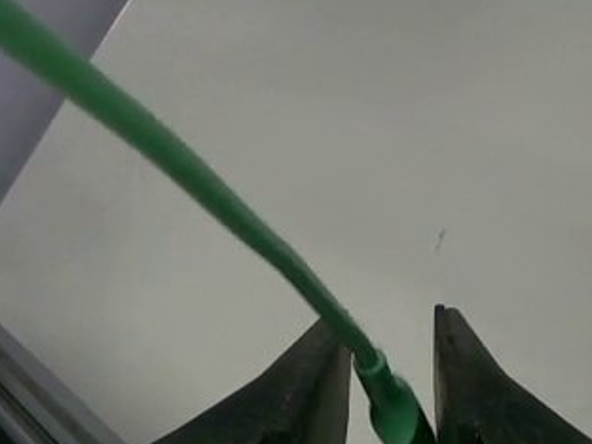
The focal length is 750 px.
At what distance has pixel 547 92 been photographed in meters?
0.380

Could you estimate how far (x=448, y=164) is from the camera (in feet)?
1.315

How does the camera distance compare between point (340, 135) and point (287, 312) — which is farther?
point (340, 135)

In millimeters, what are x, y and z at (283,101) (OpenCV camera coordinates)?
(-7, -80, 510)

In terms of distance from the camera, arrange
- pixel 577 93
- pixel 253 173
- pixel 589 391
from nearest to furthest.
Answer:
pixel 589 391 < pixel 577 93 < pixel 253 173

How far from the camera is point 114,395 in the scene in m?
0.490

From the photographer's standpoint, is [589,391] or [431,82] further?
[431,82]

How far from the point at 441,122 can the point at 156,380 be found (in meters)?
0.231

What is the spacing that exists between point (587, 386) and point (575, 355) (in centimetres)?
1.5

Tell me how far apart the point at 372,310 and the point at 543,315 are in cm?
9.6

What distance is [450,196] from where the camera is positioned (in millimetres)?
391

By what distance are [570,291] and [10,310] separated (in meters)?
0.439

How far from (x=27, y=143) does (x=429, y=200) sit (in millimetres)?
488

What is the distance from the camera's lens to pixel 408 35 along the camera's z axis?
462mm

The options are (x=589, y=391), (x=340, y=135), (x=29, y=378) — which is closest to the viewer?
(x=589, y=391)

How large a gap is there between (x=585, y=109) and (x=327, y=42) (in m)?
0.203

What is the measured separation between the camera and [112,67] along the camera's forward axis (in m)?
0.671

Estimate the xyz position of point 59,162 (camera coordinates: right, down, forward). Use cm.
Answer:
(-19.2, -4.9, 65.7)

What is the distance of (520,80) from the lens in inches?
15.51

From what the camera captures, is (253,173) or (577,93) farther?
(253,173)

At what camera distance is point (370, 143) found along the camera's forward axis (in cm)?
44.4

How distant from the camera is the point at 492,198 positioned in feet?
1.227

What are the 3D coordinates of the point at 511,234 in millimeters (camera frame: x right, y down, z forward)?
(106, 6, 358)
